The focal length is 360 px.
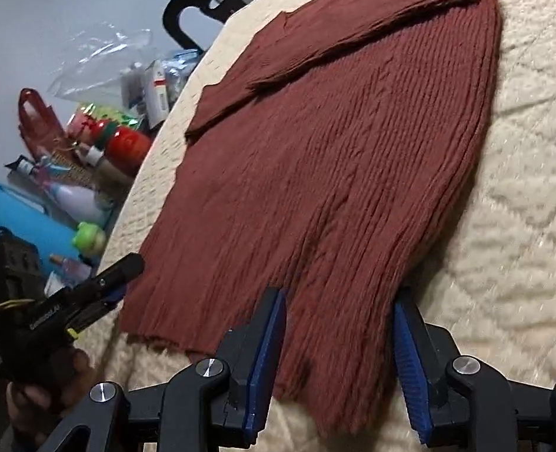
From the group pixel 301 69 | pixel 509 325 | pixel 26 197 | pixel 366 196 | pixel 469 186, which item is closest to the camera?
pixel 509 325

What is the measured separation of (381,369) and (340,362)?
13mm

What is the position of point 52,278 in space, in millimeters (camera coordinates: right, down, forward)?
(-384, 91, 524)

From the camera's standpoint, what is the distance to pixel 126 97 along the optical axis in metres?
0.71

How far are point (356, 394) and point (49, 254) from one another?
2.095 feet

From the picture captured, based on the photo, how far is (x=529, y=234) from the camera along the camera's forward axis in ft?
0.29

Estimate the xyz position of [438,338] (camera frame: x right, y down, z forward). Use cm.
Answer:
(4.0, 3.0, 8.4)

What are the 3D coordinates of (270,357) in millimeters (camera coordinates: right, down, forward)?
(-3, 36, 94)

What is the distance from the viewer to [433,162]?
120 mm

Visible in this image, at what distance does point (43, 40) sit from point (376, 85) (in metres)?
1.14

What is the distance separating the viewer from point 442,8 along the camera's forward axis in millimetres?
158

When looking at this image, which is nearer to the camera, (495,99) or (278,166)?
(495,99)

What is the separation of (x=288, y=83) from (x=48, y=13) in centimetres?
110.8

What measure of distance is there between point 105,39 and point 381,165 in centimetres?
67.3

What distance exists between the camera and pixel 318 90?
21.1 centimetres

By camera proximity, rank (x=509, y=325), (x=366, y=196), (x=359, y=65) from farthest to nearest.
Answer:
(x=359, y=65)
(x=366, y=196)
(x=509, y=325)

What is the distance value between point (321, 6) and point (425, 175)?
0.803 ft

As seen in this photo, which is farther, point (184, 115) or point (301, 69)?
point (184, 115)

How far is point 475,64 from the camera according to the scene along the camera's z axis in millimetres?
125

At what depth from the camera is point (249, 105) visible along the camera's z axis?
0.946ft

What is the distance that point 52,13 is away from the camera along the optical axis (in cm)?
84.5

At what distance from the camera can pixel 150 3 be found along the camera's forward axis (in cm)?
106.8

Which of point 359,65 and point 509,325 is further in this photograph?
point 359,65
